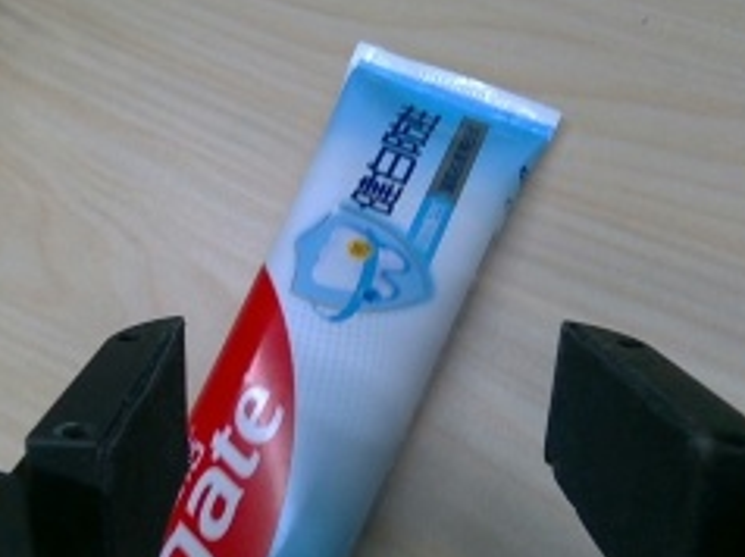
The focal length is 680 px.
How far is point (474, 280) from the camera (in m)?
0.162
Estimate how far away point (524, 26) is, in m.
0.203
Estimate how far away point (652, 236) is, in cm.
17.0
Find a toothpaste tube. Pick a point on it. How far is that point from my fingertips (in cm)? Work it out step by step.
Where the fingertips would meet: at (356, 355), depth ≈ 11.2 cm
Toothpaste tube: at (433, 142), depth ≈ 17.2 cm
Forward = object depth - fingertip depth = 17.2 - 11.2 = 6.0 cm
Right of the fingertips ≈ 2.4 cm
Down from the fingertips ≈ -5.0 cm
Total distance = √(forward² + right² + down²) = √(6.0² + 2.4² + (-5.0)²) = 8.2 cm
